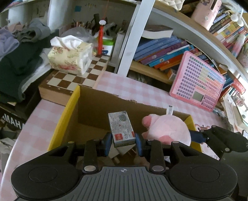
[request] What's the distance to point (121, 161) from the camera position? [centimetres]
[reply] 23.2 centimetres
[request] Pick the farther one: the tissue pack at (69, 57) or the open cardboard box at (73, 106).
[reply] the tissue pack
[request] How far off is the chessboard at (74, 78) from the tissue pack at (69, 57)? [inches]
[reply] 2.5 inches
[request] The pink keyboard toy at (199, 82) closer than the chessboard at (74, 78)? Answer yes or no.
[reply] no
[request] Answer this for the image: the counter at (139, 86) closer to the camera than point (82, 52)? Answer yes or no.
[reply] no
